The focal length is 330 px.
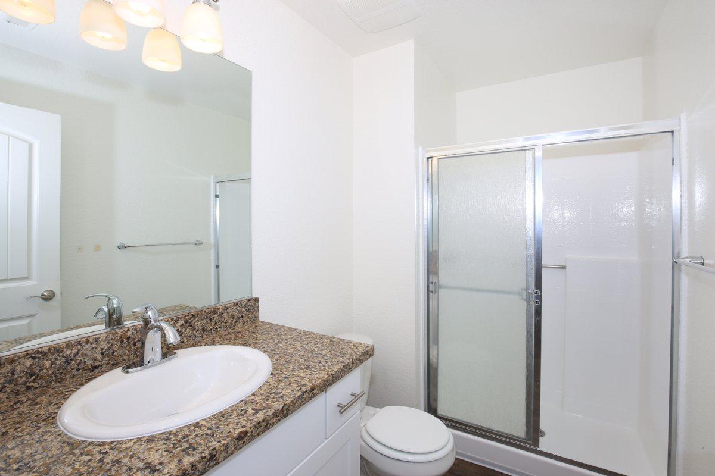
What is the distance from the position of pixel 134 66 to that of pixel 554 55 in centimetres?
235

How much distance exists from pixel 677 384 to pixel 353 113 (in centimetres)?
219

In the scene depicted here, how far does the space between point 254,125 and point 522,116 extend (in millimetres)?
2045

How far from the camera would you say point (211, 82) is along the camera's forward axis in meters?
1.33

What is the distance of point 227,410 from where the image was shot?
0.73 metres

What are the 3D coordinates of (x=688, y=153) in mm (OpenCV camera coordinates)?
(1444, -368, 1454)

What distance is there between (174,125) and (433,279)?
1.56 m

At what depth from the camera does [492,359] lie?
1.91 metres

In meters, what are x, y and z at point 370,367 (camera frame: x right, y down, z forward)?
(0.07, 0.72, 1.85)

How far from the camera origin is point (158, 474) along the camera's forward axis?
53cm

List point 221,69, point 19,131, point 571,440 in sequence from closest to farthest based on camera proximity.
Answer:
point 19,131
point 221,69
point 571,440

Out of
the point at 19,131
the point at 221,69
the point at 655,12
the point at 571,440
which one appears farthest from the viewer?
the point at 571,440

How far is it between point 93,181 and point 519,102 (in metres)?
2.70

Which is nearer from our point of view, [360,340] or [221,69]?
[221,69]

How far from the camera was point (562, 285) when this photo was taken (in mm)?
2432

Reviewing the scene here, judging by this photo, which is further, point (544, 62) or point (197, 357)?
point (544, 62)

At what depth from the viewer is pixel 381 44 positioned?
2031 mm

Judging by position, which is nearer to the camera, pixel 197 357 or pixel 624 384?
pixel 197 357

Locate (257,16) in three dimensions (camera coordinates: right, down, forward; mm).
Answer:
(-453, -1007, 1512)

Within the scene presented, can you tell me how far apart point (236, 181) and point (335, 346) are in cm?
80

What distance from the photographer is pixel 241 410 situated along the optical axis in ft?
2.39

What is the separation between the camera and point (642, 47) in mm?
2039

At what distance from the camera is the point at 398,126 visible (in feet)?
6.63
